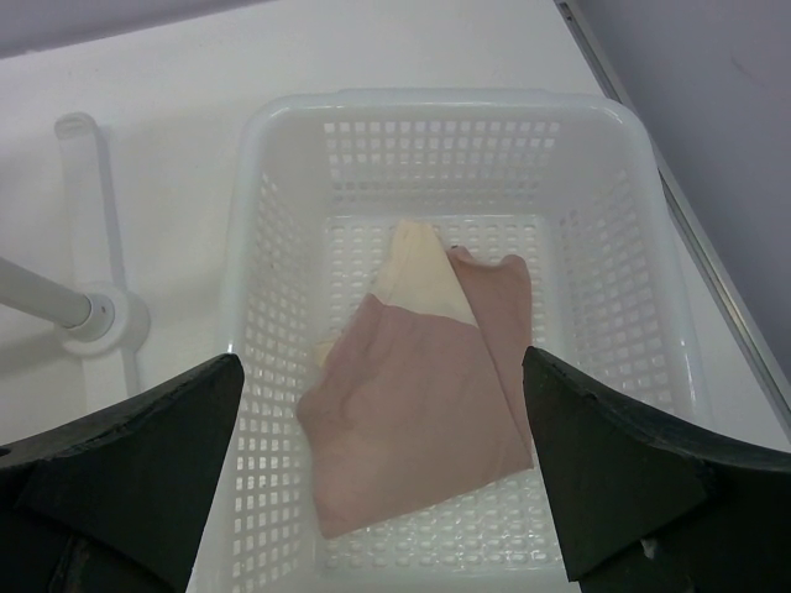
To grasp the white basket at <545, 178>, the jaws have to slide right.
Lining my fingers up with the pink fabric at <413, 419> takes a sideways move of 1.6 cm to the right.
Depth-wise, along the approach, the white basket lies in front of the fingers by 22.9 cm.
Along the tool axis, the pink fabric at <413, 419> sits beyond the tool tip by 7.3 cm.
